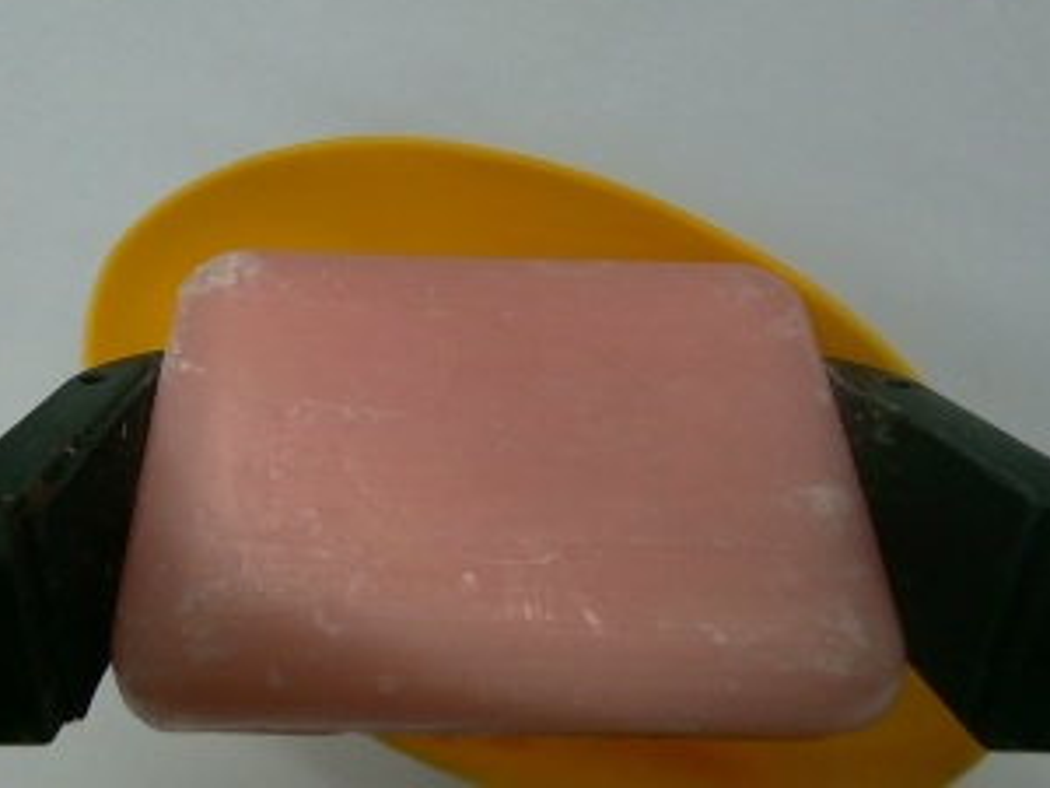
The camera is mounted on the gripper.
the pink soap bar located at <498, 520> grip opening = 4.8 centimeters
